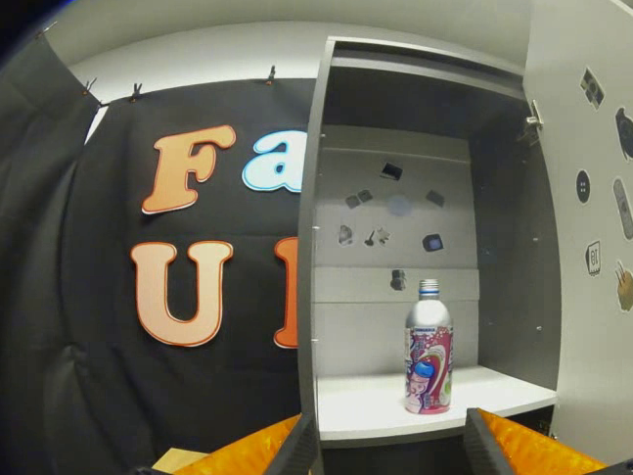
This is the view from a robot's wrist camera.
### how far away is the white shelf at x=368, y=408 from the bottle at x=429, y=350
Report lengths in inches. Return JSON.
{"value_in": 5.2}

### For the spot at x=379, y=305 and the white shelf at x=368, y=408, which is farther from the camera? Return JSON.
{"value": "spot at x=379, y=305"}

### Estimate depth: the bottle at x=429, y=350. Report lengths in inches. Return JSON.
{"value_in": 12.9}

